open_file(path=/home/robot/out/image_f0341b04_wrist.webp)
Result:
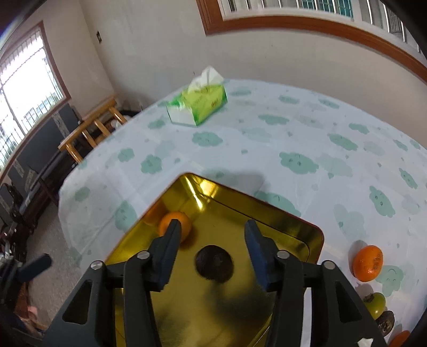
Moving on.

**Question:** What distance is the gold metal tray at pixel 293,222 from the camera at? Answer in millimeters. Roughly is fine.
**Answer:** 136 millimeters

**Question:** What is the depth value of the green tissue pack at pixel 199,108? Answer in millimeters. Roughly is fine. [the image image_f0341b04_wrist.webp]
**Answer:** 333 millimeters

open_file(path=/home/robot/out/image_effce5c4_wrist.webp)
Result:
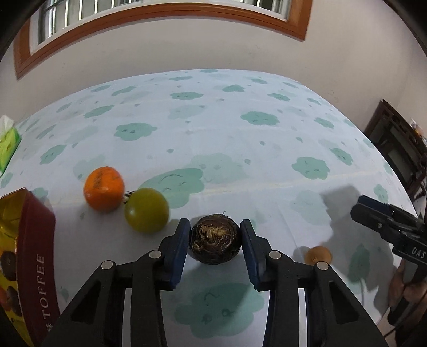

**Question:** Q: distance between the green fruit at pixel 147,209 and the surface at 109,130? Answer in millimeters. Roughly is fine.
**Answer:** 182 millimeters

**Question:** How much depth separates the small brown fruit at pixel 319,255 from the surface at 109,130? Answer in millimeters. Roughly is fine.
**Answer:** 104 millimeters

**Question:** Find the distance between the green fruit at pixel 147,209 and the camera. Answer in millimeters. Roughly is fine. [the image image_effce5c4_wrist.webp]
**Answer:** 106 millimeters

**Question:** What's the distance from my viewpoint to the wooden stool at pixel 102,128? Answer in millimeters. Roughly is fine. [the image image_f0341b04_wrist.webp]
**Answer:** 683 millimeters

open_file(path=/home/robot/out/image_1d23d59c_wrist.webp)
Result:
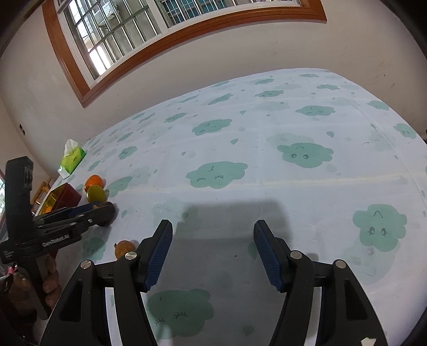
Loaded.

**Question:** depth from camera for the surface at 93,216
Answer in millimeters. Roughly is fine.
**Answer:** 160 millimeters

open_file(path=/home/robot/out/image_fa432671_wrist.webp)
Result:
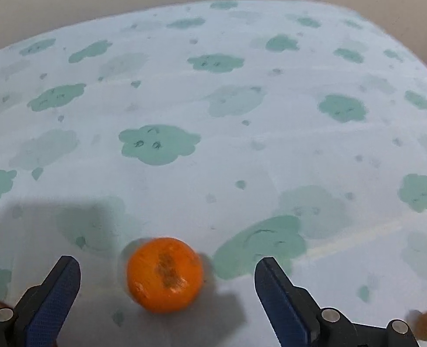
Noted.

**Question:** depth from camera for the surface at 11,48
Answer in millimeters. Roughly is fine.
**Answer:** 339 millimeters

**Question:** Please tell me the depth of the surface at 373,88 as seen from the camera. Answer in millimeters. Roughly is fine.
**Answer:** 308 millimeters

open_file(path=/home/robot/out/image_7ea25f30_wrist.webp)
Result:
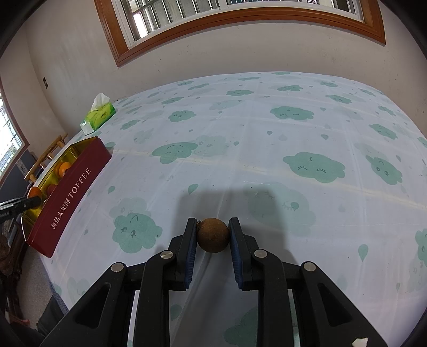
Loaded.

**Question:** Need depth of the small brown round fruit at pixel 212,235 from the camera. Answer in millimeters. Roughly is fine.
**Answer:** 104 millimeters

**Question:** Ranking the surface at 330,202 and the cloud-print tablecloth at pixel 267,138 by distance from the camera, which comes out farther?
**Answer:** the cloud-print tablecloth at pixel 267,138

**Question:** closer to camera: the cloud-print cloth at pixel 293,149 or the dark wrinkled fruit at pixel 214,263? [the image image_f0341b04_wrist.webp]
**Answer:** the dark wrinkled fruit

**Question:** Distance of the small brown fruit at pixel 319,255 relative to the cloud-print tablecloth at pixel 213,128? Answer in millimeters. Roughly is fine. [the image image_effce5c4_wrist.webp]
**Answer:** 199 millimeters

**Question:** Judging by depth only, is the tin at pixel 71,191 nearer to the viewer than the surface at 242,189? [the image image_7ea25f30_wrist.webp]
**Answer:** nope

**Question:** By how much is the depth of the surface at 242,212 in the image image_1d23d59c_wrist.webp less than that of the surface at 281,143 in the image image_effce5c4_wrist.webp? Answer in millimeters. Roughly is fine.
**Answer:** 79 millimeters

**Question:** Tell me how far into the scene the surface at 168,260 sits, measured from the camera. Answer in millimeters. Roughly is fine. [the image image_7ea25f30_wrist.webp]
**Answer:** 72 millimeters

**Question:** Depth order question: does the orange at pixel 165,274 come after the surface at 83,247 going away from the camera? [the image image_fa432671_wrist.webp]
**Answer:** nope

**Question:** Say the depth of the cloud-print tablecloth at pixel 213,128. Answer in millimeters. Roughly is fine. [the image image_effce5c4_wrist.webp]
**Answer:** 224 millimeters

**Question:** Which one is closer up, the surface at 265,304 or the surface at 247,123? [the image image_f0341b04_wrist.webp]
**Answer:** the surface at 265,304

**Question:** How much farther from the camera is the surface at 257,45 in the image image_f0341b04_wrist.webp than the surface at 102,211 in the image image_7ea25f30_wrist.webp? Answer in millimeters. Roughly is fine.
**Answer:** 354 millimeters

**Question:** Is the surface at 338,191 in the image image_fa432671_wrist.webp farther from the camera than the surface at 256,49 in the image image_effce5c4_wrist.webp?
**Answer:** nope

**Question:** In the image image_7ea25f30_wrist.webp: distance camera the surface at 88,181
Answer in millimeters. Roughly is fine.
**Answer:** 223 millimeters

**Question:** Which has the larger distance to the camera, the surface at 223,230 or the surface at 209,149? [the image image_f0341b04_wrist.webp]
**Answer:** the surface at 209,149

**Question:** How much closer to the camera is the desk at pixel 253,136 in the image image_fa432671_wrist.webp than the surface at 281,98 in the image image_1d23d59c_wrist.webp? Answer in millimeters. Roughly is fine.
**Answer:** 45 millimeters

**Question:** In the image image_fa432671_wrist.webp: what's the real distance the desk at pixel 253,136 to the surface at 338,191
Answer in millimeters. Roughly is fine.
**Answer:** 85 millimeters

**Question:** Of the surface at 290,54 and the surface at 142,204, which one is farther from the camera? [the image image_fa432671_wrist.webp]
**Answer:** the surface at 290,54

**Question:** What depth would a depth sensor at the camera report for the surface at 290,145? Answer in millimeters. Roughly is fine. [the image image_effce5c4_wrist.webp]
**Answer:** 220 millimeters

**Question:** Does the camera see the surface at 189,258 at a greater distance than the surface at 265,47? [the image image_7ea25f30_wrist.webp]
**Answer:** nope

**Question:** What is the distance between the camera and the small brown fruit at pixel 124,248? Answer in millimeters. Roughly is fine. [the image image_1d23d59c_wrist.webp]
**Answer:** 131 millimeters

